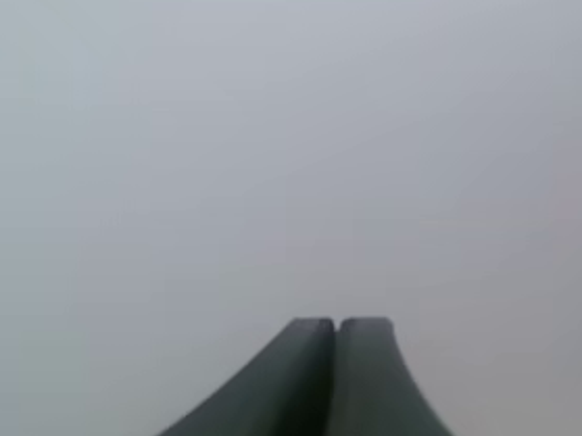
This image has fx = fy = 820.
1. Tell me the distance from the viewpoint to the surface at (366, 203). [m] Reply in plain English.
About 0.548 metres.
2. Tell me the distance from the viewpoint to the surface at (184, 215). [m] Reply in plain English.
About 0.565 metres.
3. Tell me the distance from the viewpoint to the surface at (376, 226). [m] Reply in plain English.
About 0.549 metres.
